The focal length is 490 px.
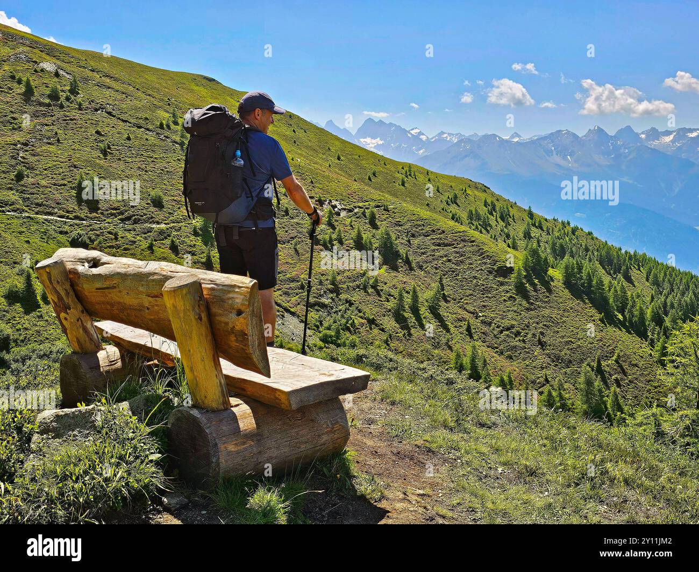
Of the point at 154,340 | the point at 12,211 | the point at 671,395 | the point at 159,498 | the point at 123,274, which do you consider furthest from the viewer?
the point at 671,395

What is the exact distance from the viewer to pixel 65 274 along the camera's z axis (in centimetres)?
626

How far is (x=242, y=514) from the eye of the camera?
4.48 m

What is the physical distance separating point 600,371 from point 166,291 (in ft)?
143

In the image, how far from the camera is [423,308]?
3628cm

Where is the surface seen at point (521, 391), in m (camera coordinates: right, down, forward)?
(9.27, 5.68, 26.56)

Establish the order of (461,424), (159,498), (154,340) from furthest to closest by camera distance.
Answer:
(461,424)
(154,340)
(159,498)

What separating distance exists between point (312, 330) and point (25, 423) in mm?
21711

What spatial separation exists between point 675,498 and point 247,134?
24.4 feet

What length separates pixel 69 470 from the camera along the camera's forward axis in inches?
163

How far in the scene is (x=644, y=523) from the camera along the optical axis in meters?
5.80

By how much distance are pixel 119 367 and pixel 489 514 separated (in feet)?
16.8

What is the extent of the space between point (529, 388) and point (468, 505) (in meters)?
32.7

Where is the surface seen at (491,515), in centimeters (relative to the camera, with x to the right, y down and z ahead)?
(160, 258, 555)

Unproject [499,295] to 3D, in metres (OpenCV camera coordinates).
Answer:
(13.13, 0.82, 43.16)

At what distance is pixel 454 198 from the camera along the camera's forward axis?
78438mm

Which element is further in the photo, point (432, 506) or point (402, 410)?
point (402, 410)

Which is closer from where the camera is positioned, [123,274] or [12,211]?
[123,274]

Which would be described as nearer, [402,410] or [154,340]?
[154,340]

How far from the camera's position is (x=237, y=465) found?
486cm

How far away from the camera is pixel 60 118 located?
37000 mm

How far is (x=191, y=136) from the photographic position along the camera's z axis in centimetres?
641

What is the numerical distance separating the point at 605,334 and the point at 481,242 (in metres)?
14.1
